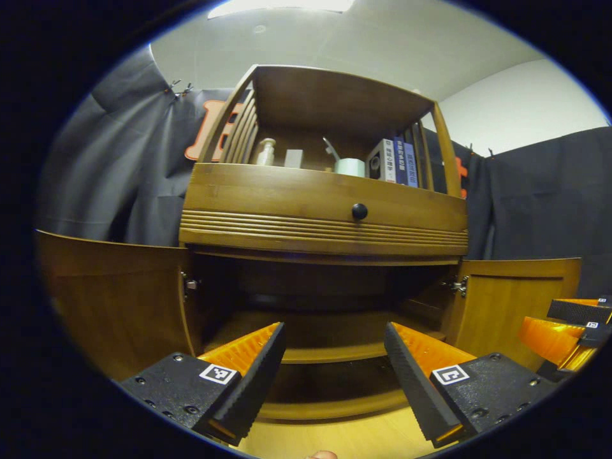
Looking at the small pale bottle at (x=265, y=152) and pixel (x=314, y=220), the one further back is the small pale bottle at (x=265, y=152).
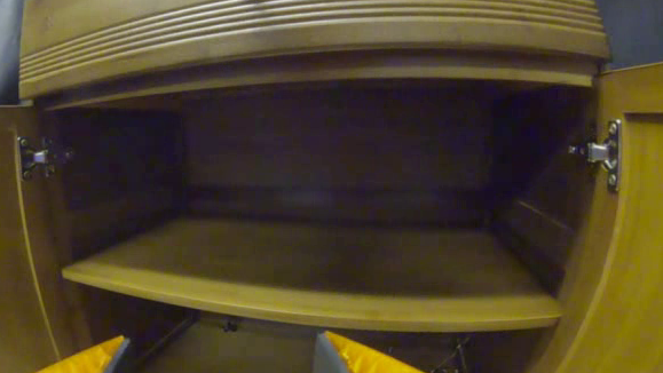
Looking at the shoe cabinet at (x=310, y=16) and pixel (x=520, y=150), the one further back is pixel (x=520, y=150).
